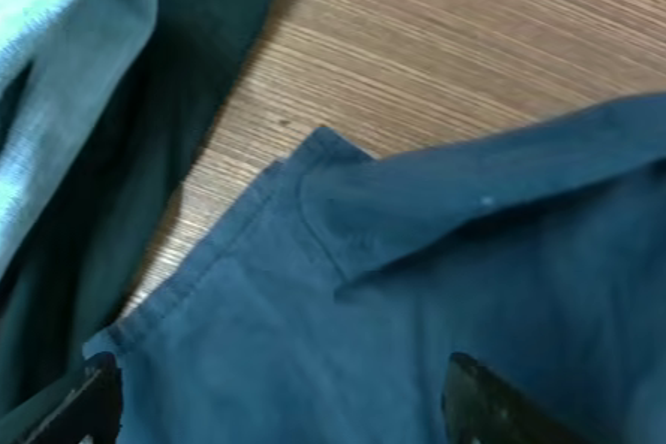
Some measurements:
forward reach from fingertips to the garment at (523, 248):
115 millimetres
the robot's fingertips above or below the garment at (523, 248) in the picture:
below
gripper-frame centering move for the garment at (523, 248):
106 millimetres right, 40 millimetres down
